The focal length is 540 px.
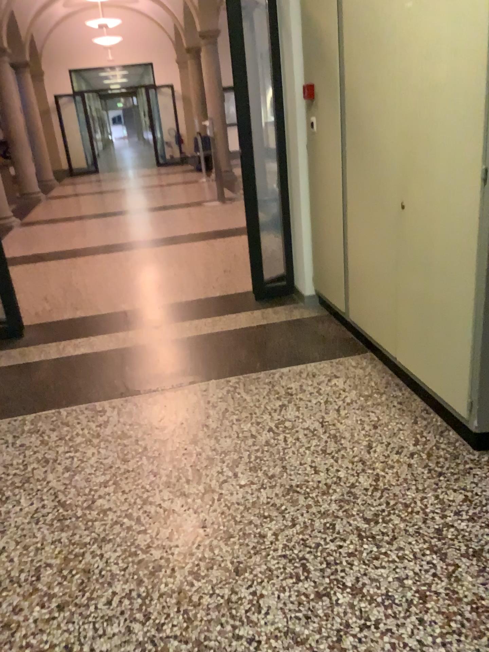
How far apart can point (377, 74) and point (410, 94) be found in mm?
340

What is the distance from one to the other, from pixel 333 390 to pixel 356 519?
0.95 metres

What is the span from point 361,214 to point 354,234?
0.19 m

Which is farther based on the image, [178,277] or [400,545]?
[178,277]

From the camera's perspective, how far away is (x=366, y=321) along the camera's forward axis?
322 centimetres

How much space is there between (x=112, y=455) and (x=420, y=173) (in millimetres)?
1845

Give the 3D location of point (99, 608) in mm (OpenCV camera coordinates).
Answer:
(-459, 924, 1737)

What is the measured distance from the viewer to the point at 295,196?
3.96 metres

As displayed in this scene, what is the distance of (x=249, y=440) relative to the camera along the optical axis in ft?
8.25

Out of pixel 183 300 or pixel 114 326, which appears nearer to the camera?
pixel 114 326

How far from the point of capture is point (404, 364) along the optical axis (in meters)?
2.77

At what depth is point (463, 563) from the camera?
176 centimetres

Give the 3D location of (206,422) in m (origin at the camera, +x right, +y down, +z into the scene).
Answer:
(-0.18, 0.51, 2.69)

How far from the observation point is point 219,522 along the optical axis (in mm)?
2043

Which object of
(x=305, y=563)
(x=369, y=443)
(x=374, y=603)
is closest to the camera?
(x=374, y=603)

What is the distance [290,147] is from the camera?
3809 mm

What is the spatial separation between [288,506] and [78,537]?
0.79 metres

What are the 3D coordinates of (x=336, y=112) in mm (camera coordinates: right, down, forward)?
(527, -1174, 3092)

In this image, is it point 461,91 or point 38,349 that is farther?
point 38,349

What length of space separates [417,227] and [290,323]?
1.50 meters

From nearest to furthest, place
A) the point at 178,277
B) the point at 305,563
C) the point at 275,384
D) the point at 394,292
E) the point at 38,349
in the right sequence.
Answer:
the point at 305,563 < the point at 394,292 < the point at 275,384 < the point at 38,349 < the point at 178,277

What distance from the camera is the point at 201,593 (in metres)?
1.75

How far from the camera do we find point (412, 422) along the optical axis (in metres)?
2.50
